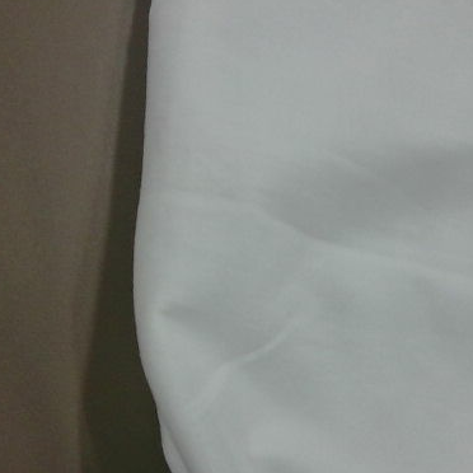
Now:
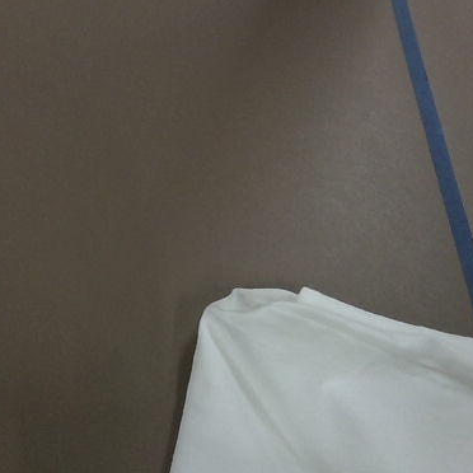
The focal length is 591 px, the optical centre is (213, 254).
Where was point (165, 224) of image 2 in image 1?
out of view
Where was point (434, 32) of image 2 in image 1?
out of view
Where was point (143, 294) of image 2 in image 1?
out of view
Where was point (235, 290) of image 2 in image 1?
out of view
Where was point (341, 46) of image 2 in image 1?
out of view
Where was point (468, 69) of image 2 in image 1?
out of view
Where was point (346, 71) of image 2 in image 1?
out of view
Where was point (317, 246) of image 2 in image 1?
out of view
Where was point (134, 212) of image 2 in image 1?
out of view
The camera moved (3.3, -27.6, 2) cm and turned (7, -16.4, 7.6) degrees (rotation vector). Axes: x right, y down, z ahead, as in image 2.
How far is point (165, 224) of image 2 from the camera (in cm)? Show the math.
Same point in image 1: out of view, so can't triangulate
Estimated depth: about 29.8 cm
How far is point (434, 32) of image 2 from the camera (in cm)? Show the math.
Same point in image 1: out of view, so can't triangulate
Estimated depth: about 36.3 cm
